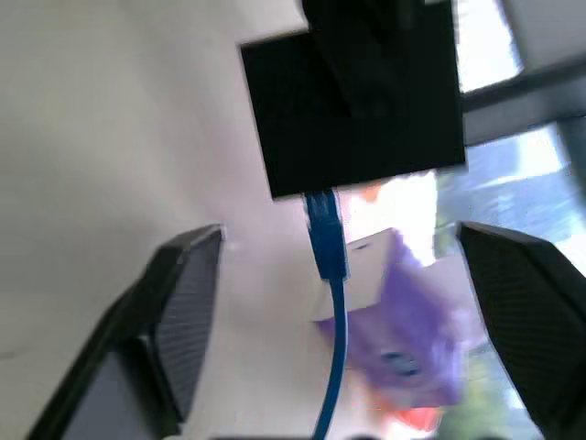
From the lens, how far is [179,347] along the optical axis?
68 millimetres

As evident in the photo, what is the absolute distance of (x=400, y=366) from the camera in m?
0.268

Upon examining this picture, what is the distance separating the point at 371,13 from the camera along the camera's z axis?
89 millimetres

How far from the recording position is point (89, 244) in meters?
0.119

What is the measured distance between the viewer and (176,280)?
0.226 feet

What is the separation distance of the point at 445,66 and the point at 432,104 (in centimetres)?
1.0

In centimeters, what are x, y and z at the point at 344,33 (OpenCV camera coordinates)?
(1.4, -4.8, 9.1)

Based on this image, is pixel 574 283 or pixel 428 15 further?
pixel 428 15

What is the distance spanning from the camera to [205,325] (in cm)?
8.3

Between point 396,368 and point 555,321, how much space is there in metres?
0.231

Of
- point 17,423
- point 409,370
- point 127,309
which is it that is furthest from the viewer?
point 409,370

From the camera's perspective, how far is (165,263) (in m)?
0.073

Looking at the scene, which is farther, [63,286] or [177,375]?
[63,286]

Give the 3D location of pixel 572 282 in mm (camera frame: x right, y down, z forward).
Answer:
(52, 11, 65)

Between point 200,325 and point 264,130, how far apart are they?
61mm

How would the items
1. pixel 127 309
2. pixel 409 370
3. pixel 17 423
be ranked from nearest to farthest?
pixel 127 309 < pixel 17 423 < pixel 409 370

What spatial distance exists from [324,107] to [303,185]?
2.4 cm

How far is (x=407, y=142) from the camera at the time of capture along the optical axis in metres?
0.105

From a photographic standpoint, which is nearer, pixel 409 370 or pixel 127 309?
pixel 127 309

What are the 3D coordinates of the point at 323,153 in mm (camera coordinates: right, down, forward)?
(11, -20, 110)

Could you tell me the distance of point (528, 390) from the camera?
0.237 ft

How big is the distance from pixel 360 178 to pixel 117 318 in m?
0.077

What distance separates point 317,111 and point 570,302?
0.076m
